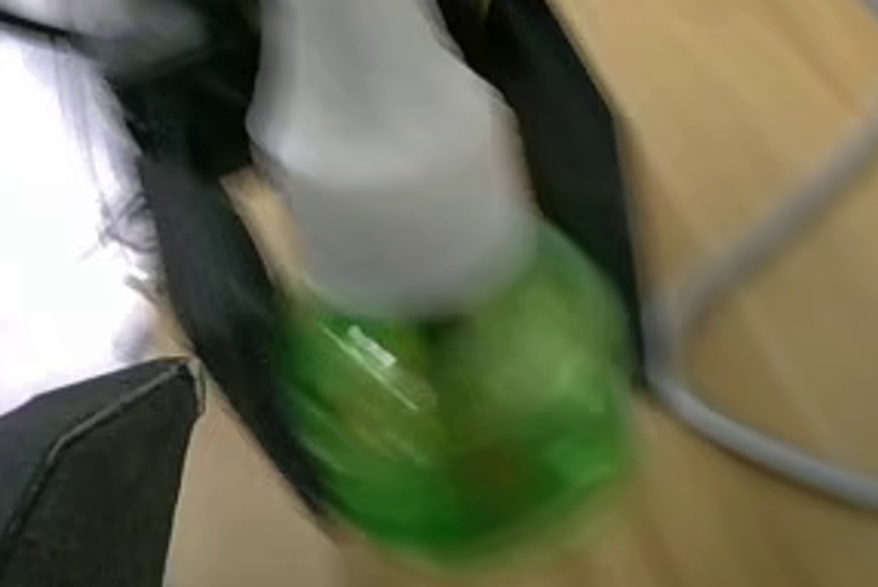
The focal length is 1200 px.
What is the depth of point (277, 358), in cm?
17.2
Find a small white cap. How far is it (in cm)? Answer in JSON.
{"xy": [385, 142], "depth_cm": 13.5}
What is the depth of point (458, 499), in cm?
15.9
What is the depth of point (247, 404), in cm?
17.5
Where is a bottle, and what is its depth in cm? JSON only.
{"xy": [455, 379], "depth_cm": 15.3}
